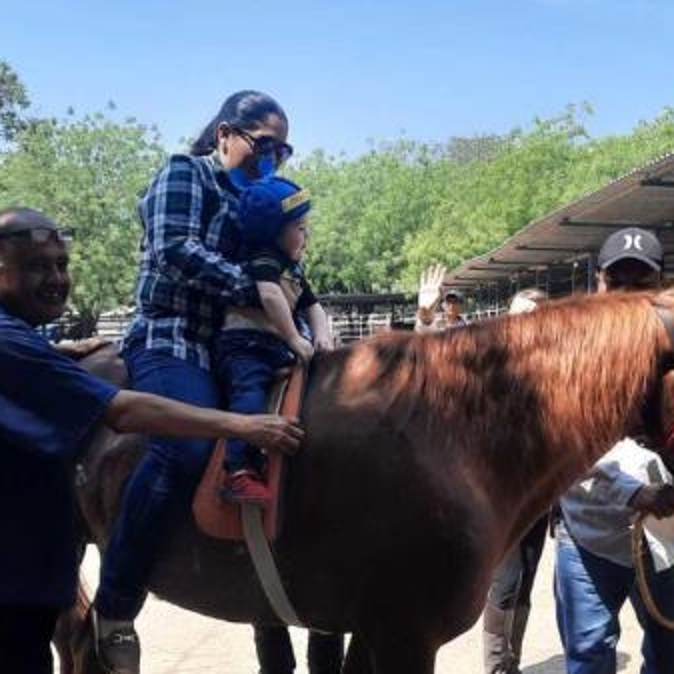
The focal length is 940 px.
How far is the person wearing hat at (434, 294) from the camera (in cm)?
430.5
